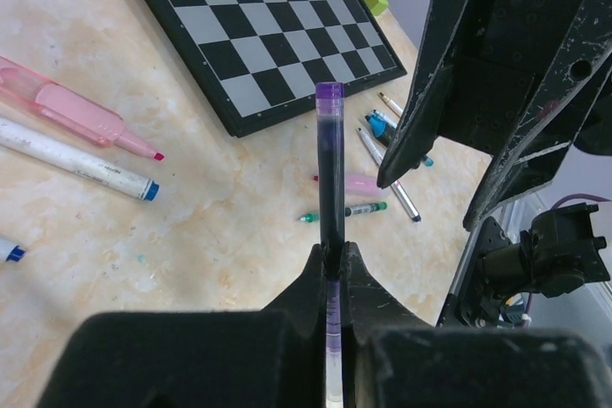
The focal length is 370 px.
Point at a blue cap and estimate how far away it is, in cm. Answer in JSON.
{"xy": [17, 252], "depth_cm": 19.9}
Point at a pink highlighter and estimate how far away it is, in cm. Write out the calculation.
Pixel: (49, 99)
Endpoints: (58, 123), (73, 92)
Size in pixels = √((73 - 58)² + (123 - 92)²) = 34 px
Physical size ≈ 2.3 cm
Depth = focal length × physical size / size in pixels = 370 × 2.3 / 34 = 25.0 cm
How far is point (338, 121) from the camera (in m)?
0.127
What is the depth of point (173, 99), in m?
0.299
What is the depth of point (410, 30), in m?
0.631
